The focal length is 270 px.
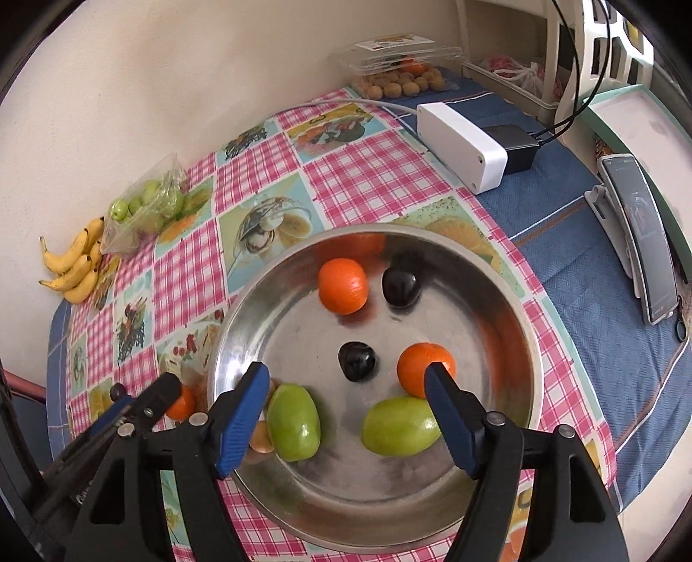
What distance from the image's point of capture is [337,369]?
0.634 ft

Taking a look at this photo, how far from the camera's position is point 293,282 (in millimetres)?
213

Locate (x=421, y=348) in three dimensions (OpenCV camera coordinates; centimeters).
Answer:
(4.7, 3.1, 15.6)

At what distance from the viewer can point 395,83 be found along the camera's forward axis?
293mm

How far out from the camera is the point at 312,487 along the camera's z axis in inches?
6.32

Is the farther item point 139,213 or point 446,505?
point 139,213

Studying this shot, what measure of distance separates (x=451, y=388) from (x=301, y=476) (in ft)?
0.488

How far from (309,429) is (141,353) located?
25.4 cm

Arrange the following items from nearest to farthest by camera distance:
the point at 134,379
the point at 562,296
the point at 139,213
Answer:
the point at 562,296, the point at 134,379, the point at 139,213

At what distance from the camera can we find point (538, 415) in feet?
0.374

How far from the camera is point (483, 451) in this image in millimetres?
59

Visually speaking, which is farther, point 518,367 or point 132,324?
point 132,324

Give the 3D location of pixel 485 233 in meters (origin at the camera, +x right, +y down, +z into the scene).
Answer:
(0.121, -0.055, 0.200)

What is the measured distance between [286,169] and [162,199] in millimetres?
185

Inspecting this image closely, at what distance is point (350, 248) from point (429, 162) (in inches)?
5.54

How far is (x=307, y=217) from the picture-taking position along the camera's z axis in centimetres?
25.5

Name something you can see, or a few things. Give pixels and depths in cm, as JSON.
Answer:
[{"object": "round steel bowl", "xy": [529, 346], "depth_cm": 13.1}]

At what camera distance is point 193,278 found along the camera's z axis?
271mm
